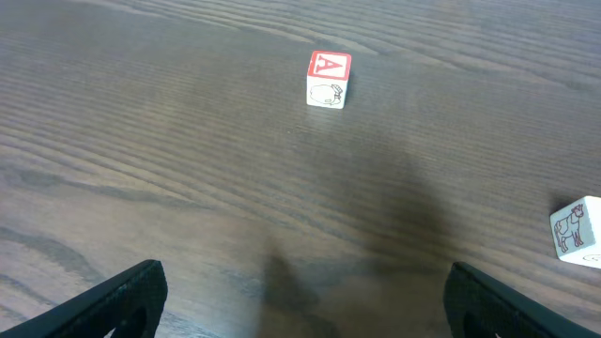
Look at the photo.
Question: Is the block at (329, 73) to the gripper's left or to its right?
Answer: right

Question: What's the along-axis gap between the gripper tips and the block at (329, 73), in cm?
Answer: 16.2 cm

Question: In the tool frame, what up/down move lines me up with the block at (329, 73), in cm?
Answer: 3.7 cm up

